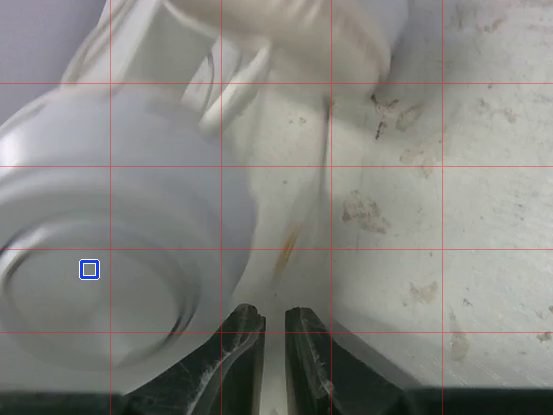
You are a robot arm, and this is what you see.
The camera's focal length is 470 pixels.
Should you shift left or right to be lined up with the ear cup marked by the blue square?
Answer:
Looks like left.
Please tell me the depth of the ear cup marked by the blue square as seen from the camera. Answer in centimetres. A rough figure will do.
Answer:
It's 11cm away.
